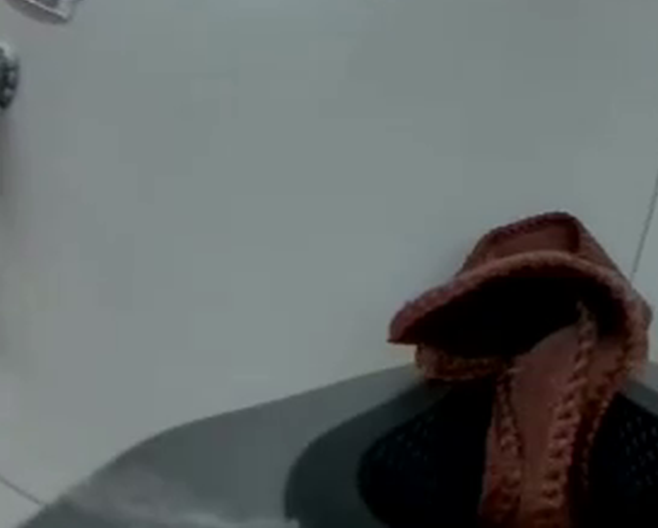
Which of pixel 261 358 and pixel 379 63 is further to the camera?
pixel 261 358

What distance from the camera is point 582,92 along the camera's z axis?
8.9 centimetres

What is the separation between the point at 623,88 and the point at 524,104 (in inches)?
1.69

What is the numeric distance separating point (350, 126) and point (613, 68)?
0.09m

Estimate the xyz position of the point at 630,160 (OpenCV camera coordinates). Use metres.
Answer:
(0.102, -0.032, 0.093)

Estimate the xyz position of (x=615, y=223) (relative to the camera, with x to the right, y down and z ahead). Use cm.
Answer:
(9.6, -1.0, 9.9)

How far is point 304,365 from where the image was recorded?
116 mm

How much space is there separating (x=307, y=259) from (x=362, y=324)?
2.4 cm

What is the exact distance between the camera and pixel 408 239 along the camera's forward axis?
4.13 inches

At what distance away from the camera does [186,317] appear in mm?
115

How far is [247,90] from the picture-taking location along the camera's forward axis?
0.10 meters

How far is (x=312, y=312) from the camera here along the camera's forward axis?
0.11 meters

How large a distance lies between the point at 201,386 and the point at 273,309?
3.4cm

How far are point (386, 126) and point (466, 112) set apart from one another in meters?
0.02

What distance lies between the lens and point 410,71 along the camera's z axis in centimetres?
9.3

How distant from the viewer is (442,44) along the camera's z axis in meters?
0.09

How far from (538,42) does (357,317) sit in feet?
0.34

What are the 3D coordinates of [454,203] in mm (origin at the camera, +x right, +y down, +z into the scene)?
(35, -17, 101)

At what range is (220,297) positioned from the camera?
0.370 feet
